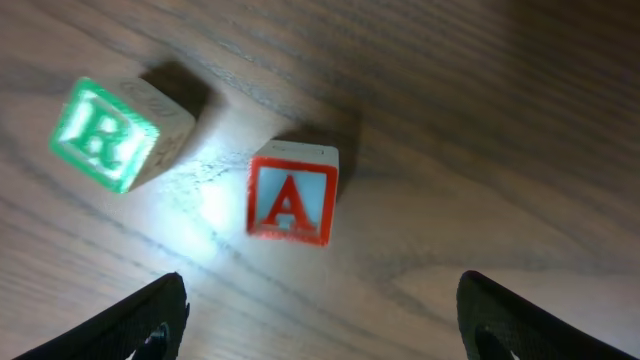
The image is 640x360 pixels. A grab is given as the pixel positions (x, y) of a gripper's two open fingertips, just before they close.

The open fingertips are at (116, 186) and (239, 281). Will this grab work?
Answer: No

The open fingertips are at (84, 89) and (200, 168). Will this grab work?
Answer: Yes

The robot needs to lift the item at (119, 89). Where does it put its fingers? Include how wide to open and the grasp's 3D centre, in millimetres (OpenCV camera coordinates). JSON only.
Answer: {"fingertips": [[82, 185], [213, 68]], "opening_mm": 75, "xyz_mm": [-68, -19, 126]}

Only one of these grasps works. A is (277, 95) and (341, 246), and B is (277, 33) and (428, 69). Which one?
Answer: A

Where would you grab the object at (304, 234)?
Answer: [[236, 175], [362, 185]]

